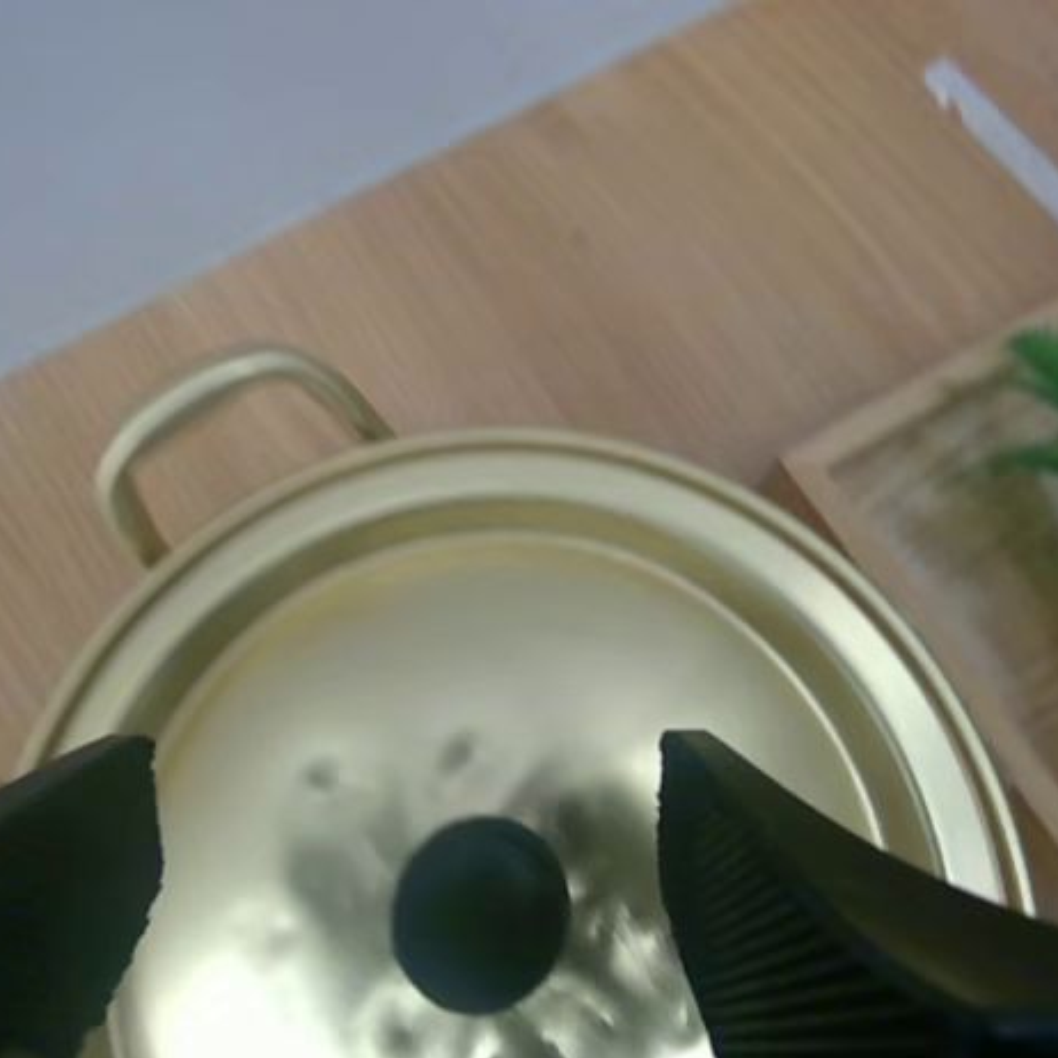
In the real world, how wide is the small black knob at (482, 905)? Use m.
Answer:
Roughly 0.027 m
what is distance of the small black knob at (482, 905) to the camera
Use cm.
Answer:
Roughly 12.5 cm
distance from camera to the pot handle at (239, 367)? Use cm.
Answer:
Roughly 16.1 cm
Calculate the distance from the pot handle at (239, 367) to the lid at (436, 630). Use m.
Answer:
Roughly 0.060 m
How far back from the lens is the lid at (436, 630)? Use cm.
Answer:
Roughly 16.6 cm
